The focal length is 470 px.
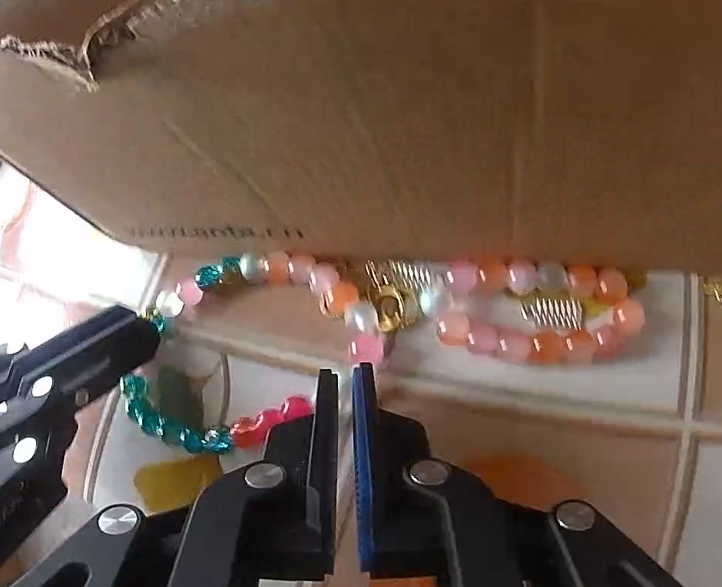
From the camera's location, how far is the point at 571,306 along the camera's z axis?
0.124 meters

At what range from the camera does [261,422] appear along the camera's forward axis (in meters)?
0.140

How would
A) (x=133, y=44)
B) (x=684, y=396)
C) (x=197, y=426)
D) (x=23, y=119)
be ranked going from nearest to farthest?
(x=133, y=44) → (x=23, y=119) → (x=684, y=396) → (x=197, y=426)

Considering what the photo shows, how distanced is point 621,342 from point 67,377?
16.2 cm

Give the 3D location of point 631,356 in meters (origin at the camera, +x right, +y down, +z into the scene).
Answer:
(0.079, 0.019, 0.122)

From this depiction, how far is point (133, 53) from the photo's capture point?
6.8 centimetres

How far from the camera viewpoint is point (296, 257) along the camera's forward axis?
0.155m

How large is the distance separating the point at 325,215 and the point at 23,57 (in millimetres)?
83

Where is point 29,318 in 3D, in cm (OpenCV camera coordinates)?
(-16.4, 1.5, 19.3)

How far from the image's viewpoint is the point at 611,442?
114 mm

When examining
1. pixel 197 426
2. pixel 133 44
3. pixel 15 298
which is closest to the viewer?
pixel 133 44

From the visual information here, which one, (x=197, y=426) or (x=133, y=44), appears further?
(x=197, y=426)

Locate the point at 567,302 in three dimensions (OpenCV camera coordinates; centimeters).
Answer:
(5.8, 0.3, 12.4)

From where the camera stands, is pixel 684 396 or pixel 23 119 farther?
pixel 684 396

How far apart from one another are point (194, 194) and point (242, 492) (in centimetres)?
8.1

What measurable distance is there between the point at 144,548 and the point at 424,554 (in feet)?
0.145

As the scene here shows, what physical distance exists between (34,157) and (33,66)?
49 millimetres

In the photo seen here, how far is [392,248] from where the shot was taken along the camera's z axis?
0.134m

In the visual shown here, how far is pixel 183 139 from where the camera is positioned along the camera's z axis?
3.68 inches

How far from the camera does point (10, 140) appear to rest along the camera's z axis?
0.102 m

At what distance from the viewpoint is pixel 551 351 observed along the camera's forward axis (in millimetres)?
125

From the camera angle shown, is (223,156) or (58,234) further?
(58,234)

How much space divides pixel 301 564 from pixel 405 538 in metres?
0.017
